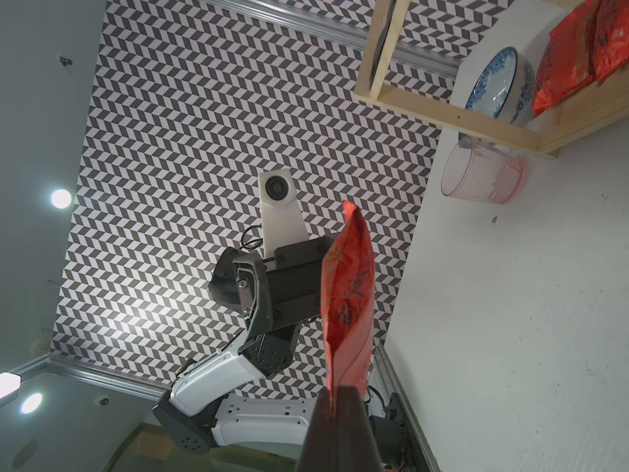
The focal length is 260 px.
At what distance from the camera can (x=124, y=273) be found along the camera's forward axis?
2.400 ft

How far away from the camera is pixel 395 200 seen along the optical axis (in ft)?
2.299

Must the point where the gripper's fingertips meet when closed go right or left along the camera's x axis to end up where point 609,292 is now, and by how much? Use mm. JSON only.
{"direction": "right", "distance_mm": 215}

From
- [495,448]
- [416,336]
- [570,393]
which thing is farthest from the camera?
[416,336]

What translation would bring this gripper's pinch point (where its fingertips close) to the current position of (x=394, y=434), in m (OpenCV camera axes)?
(0.124, 0.239, 0.311)

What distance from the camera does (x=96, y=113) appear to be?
0.712 metres

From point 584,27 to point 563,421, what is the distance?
318mm

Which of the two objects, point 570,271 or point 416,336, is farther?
point 416,336

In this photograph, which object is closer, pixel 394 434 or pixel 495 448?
pixel 495 448

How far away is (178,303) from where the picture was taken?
73.0cm

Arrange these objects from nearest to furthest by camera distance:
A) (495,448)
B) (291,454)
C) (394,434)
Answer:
(291,454) → (495,448) → (394,434)

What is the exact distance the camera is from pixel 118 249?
72.8 cm

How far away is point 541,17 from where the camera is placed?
36.8cm

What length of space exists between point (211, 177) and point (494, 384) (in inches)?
27.55

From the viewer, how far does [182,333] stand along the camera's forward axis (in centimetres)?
73.3

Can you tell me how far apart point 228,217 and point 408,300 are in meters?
0.489

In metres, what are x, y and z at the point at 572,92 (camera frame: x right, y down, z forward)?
(0.230, -0.119, 0.236)

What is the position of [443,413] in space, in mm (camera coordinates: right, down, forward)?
(167, 216, 332)

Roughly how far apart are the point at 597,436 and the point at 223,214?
2.358ft

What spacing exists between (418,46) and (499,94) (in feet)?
1.343

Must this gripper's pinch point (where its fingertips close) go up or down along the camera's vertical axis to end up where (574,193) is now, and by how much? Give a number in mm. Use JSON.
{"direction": "up", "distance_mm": 90}

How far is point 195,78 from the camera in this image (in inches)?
27.48

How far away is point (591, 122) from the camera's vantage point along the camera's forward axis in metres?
0.220

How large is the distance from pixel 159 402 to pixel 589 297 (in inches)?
22.57

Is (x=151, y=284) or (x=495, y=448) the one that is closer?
(x=495, y=448)

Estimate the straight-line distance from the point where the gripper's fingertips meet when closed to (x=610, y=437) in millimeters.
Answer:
218

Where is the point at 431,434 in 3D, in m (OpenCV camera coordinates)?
(0.158, 0.250, 0.345)
